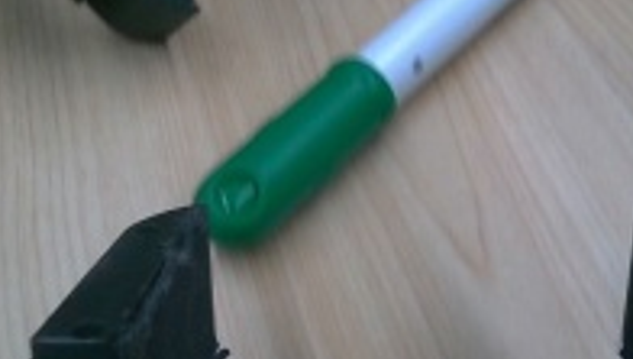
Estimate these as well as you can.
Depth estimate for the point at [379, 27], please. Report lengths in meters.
Somewhere near 0.173 meters.
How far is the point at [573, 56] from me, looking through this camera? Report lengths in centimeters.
That's 16.4 centimeters.
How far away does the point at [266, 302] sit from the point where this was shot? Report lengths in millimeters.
132 millimeters or so.
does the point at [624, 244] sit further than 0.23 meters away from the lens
No.
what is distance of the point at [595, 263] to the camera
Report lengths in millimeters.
Somewhere near 133 millimeters.
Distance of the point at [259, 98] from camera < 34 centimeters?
Yes.
